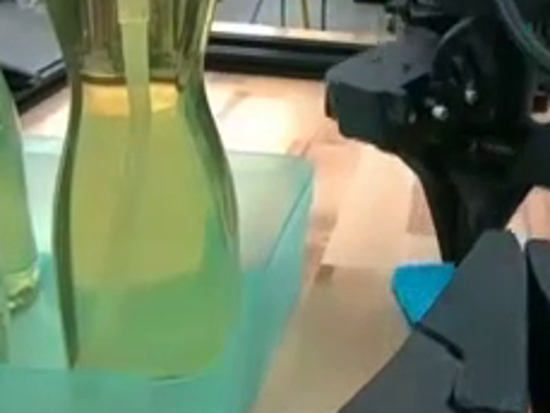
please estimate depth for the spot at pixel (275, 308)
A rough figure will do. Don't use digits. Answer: Fifteen inches.
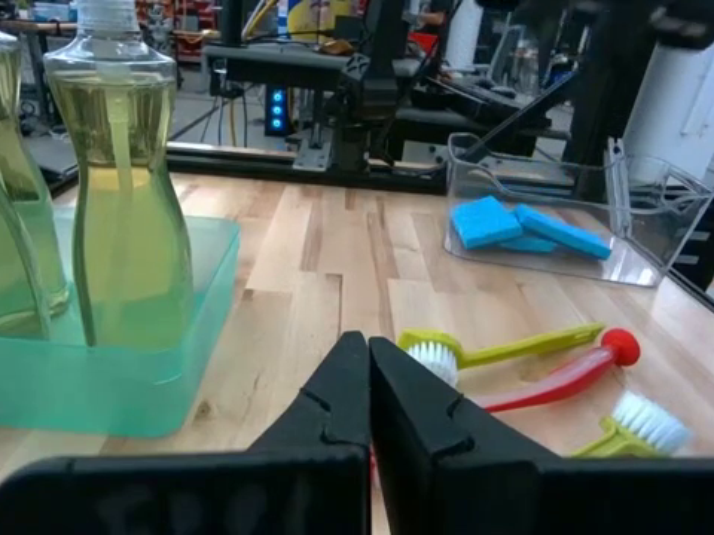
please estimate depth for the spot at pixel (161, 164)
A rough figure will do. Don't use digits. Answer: Eleven inches.
